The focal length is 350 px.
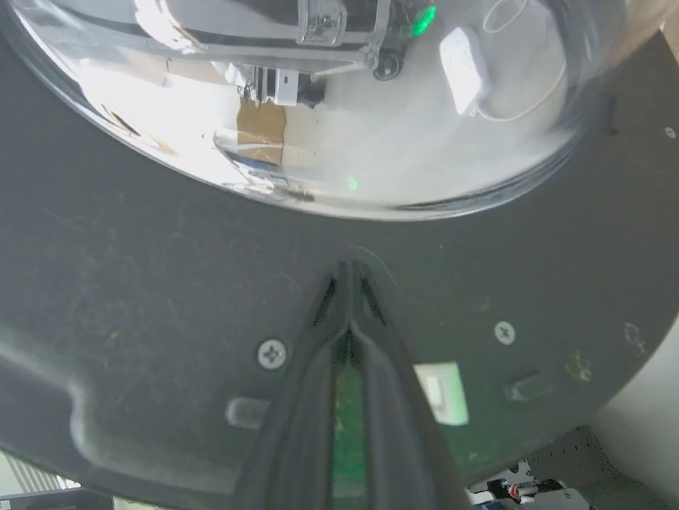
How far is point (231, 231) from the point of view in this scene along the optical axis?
0.393 ft

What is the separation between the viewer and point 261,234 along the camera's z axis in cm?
12.2

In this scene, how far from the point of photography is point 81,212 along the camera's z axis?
0.11 meters

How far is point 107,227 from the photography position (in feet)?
0.36

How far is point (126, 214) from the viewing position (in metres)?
0.11

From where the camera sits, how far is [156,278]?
109 mm

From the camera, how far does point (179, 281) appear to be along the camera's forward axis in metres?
0.11

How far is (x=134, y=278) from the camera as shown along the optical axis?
10.7cm

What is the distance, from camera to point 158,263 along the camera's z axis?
0.11m
